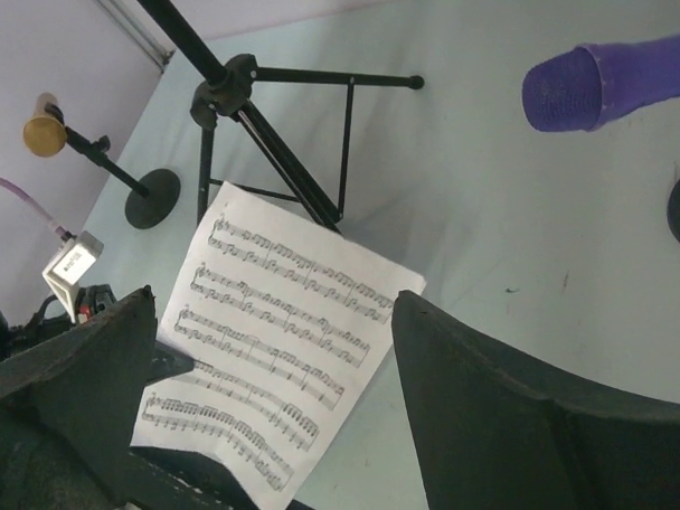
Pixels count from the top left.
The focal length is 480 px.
Counting pixel columns from the left edge, does the purple microphone come before the middle column?
No
If the purple microphone were shoved to the right across the picture, would it head toward the middle or the edge?
The edge
